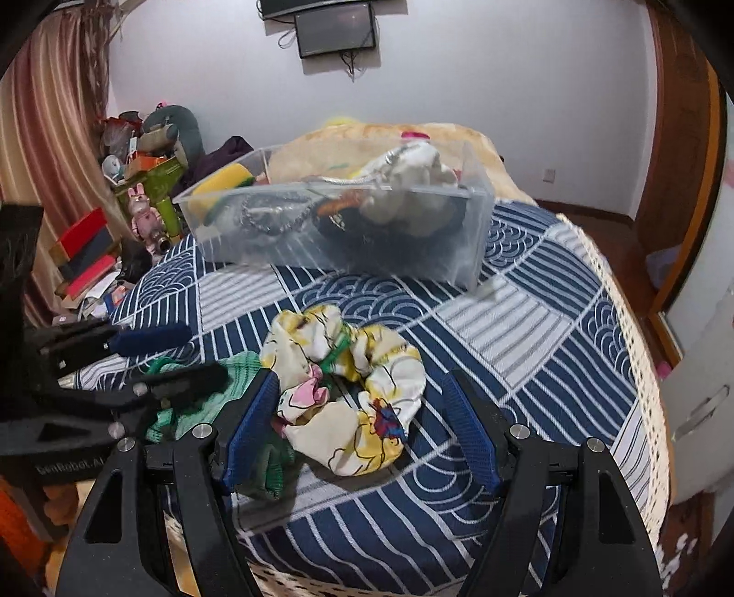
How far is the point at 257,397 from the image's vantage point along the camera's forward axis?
9.0 centimetres

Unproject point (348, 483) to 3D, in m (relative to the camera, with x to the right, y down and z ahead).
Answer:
(-0.004, 0.075, 0.103)

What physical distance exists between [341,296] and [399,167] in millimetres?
93

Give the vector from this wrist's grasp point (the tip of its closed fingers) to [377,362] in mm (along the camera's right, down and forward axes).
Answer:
(8, -9, 3)

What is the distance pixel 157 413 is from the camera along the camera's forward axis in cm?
9.3

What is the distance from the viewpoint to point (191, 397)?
0.110m

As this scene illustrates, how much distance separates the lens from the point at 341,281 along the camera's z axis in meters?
0.204

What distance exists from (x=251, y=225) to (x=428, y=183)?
130 mm

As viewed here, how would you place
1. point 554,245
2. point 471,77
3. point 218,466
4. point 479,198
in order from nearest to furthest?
1. point 218,466
2. point 479,198
3. point 554,245
4. point 471,77

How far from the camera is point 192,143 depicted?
49.56 inches

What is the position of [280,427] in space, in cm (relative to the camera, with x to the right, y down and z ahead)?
(-3.1, 4.9, 10.3)

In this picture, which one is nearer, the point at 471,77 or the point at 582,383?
the point at 582,383

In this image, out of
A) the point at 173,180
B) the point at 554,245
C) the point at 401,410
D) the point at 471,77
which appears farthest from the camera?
the point at 173,180

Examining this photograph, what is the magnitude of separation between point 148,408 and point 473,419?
12.4 centimetres

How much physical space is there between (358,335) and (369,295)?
0.058 meters

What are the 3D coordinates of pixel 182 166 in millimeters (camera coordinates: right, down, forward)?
(-1045, -821, 1294)

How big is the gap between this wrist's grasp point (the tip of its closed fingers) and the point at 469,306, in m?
0.092

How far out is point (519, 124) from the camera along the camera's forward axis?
1.139m

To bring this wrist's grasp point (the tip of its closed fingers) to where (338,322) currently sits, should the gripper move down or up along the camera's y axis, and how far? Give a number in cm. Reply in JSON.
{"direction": "up", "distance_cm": 2.9}

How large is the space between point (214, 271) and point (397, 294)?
0.543ft

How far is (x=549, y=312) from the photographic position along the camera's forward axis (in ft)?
0.525

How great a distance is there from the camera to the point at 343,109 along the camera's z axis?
124.5 cm

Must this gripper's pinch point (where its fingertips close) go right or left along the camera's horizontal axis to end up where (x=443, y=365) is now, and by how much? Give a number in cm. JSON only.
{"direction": "right", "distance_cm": 4.4}

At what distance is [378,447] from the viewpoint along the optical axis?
0.334 feet

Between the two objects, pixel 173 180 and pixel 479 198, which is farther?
pixel 173 180

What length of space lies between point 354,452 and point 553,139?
183.8cm
